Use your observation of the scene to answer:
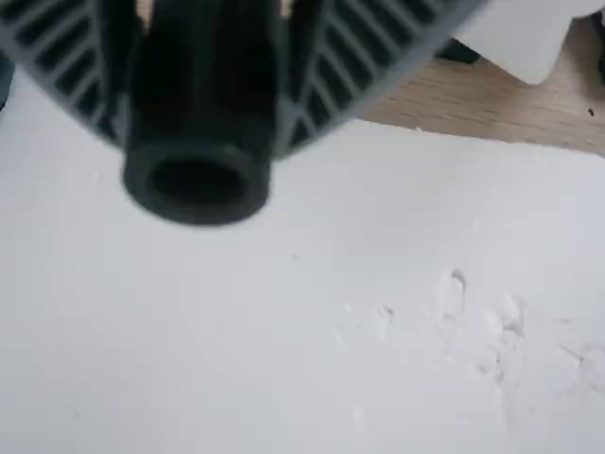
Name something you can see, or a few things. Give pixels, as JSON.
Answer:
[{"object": "sleeve", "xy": [198, 181]}]

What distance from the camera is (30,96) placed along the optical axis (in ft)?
0.73

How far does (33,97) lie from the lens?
0.22 m
